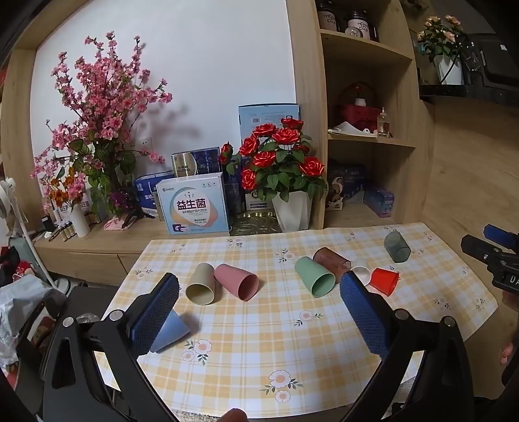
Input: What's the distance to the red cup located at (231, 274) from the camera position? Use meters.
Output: 0.465
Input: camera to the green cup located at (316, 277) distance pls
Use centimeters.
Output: 42.9
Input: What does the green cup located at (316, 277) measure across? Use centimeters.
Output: 6.2
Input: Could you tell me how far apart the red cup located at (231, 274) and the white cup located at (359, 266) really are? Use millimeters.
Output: 323
